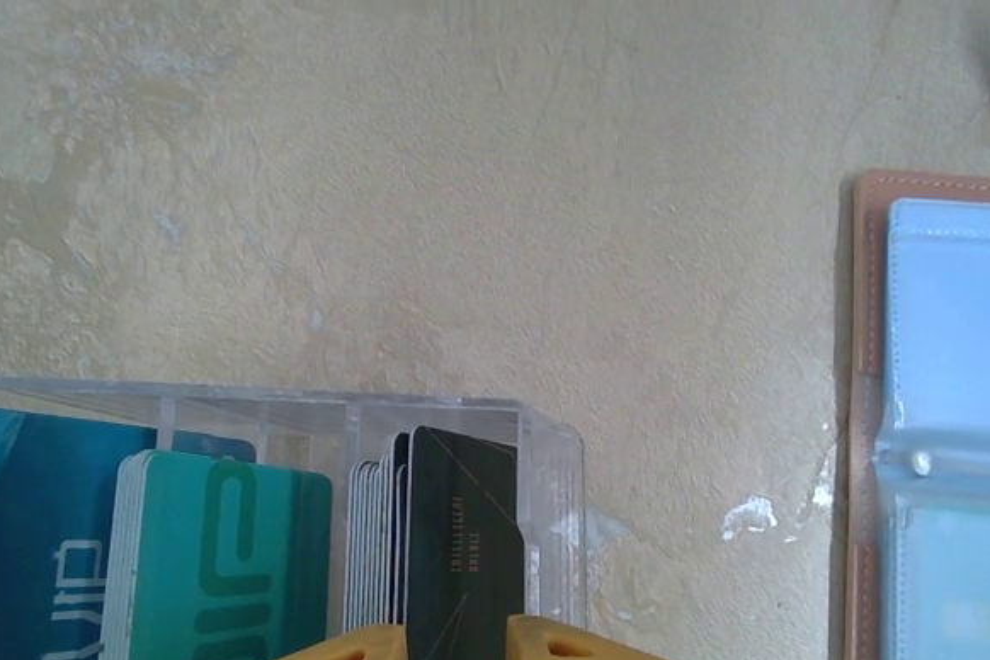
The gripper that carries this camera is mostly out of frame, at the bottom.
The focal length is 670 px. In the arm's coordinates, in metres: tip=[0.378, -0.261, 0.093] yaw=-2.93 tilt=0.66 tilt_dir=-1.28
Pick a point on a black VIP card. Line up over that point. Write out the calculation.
Black VIP card: at (465, 545)
Going straight down, the gripper lands at: (460, 621)
Offset right in the picture: about 0.000 m
Offset up in the picture: about 0.013 m
Picture right, in the arm's axes = (cos(yaw), sin(yaw)) = (cos(-2.93), sin(-2.93)) = (-0.978, -0.210)
Picture up, in the arm's axes = (-sin(yaw), cos(yaw)) = (0.210, -0.978)
Move = offset right * picture right + offset up * picture up = 0.000 * (-0.978, -0.210) + 0.013 * (0.210, -0.978) = (0.003, -0.013) m
Goal = tip + move = (0.378, -0.261) + (0.003, -0.013) = (0.381, -0.274) m
Length of the move = sqrt(0.003^2 + (-0.013)^2) = 0.013 m
Lined up to begin with (within 0.02 m)? 0.013 < 0.02, so yes
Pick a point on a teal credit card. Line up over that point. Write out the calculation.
Teal credit card: at (216, 594)
Going straight down, the gripper lands at: (460, 621)
Offset right in the picture: about -0.044 m
Offset up in the picture: about 0.004 m
Picture right, in the arm's axes = (cos(yaw), sin(yaw)) = (cos(-2.93), sin(-2.93)) = (-0.978, -0.210)
Picture up, in the arm's axes = (-sin(yaw), cos(yaw)) = (0.210, -0.978)
Move = offset right * picture right + offset up * picture up = -0.044 * (-0.978, -0.210) + 0.004 * (0.210, -0.978) = (0.044, 0.005) m
Goal = tip + move = (0.378, -0.261) + (0.044, 0.005) = (0.422, -0.256) m
Length of the move = sqrt(0.044^2 + 0.005^2) = 0.044 m
Lined up to begin with (within 0.02 m)? 0.044 >= 0.02, so no
